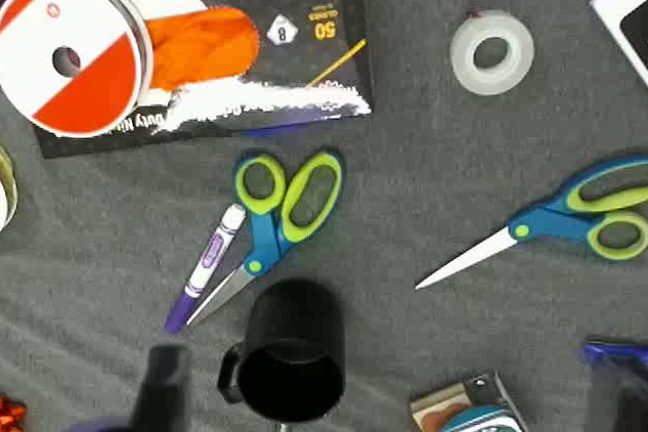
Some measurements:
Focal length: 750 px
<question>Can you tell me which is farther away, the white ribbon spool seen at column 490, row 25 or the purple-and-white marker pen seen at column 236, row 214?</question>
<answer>The purple-and-white marker pen is further.</answer>
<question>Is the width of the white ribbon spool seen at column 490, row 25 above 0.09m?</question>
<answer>no</answer>
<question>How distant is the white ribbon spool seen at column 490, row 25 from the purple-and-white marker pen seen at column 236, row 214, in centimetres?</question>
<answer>The distance is about 23.6cm.</answer>
